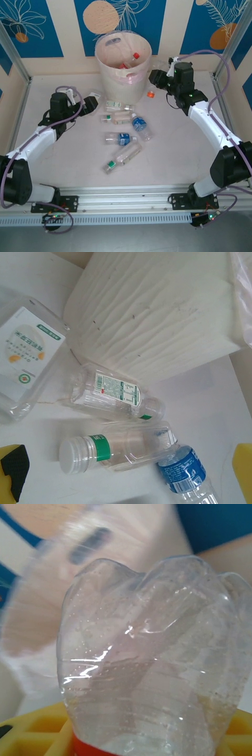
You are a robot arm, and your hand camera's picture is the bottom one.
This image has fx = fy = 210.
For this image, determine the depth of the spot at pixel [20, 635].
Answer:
0.298 m.
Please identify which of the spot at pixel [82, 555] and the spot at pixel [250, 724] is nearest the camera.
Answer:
The spot at pixel [250, 724].
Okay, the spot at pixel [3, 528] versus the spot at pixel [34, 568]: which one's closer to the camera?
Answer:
The spot at pixel [34, 568].
